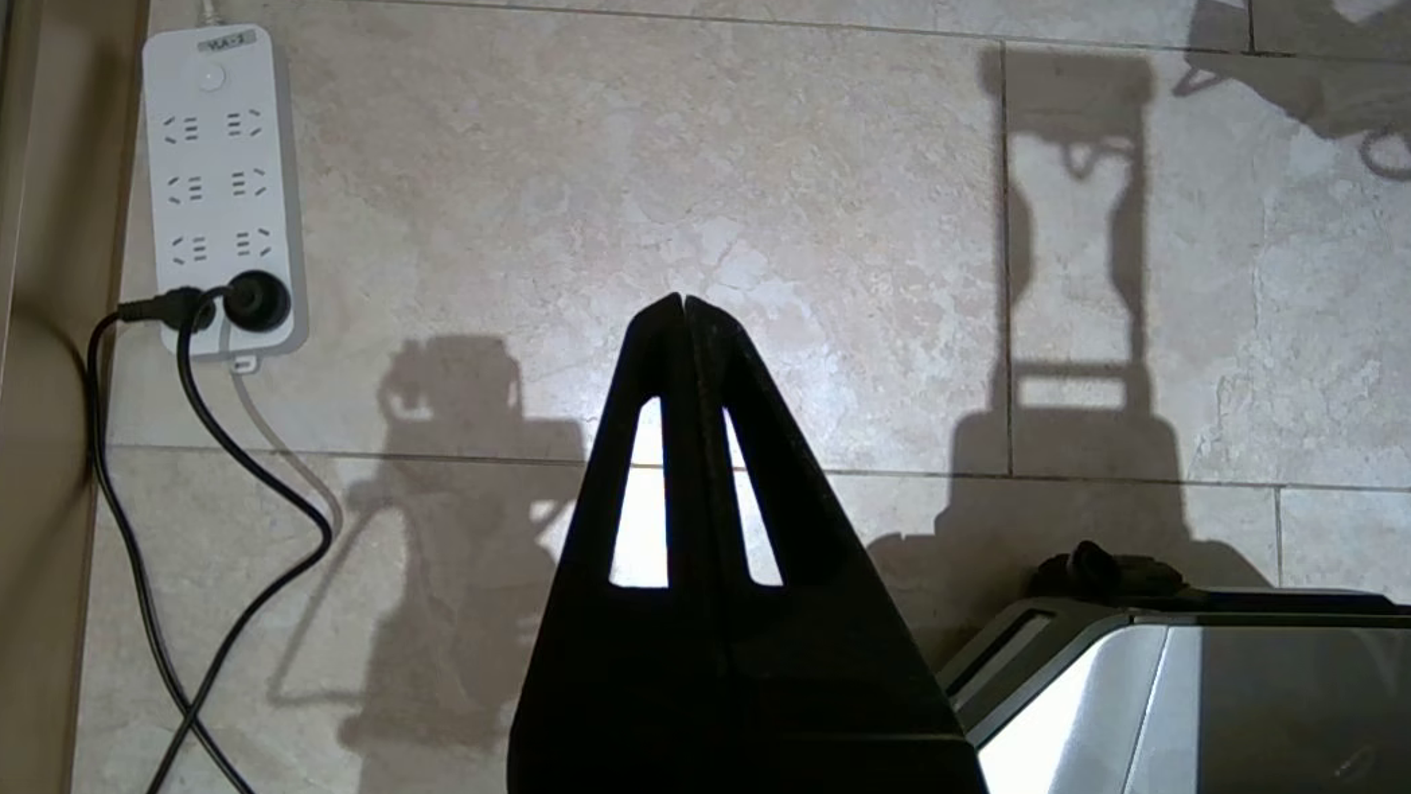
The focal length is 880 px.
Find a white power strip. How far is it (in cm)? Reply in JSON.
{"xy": [222, 168], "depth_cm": 58.7}
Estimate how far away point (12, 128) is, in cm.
49.3
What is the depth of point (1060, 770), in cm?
36.1
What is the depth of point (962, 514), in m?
0.622
